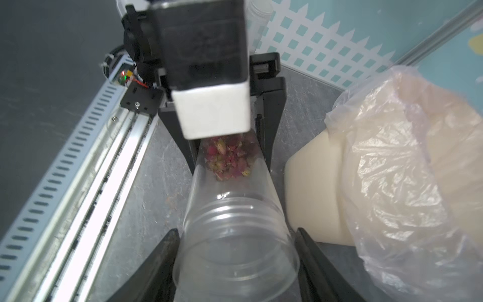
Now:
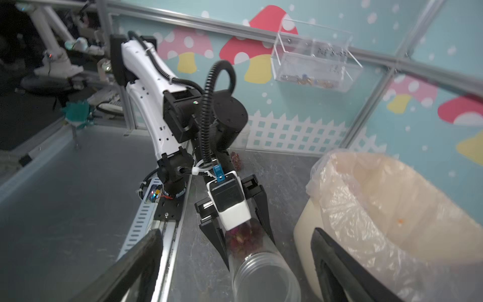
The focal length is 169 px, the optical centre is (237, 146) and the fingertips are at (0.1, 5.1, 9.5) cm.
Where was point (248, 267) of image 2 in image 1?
[220, 218]
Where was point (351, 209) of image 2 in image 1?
[404, 158]
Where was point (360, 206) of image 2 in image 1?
[421, 158]
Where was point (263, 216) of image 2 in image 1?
[266, 131]
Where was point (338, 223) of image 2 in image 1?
[372, 171]
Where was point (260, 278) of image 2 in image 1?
[234, 248]
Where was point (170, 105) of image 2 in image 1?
out of view
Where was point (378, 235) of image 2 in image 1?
[438, 206]
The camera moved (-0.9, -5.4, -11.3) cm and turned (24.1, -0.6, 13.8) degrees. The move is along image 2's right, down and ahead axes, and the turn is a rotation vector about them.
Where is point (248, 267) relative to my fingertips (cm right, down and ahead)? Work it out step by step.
Match in image 1: (220, 218)
Lens distortion: small, but non-square pixels can throw off triangulation
Depth ≈ 16.1 cm
Right of the camera ≈ 1.1 cm
Down from the camera ≈ 10.8 cm
Offset = (right, down, depth) - fingertips = (1.1, 10.8, 16.1) - (0.1, 5.1, 9.5) = (1.0, 5.7, 6.6) cm
Between the fingers? no
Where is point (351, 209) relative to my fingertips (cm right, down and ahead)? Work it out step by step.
Match in image 1: (404, 158)
Lens distortion: small
Without the rotation = (404, 158) rotated by (-24.1, 0.6, -13.8) degrees = (427, 189)
Parallax in x = 427 - 351 = 76 px
Pixels from centre = 427 - 237 = 190 px
Depth = (focal length · move right - pixels from centre · move ahead) / parallax = (169 · (-0.9) - 190 · (-11.3)) / 76 = (-152.1 - (-2147)) / 76 = 1994.9 / 76 = 26.2 cm
Right of the camera ≈ 17.7 cm
Down from the camera ≈ 9.2 cm
Offset = (right, down, depth) - fingertips = (17.7, 9.2, 26.2) - (0.1, 5.1, 9.5) = (17.6, 4.1, 16.7) cm
Between the fingers? no
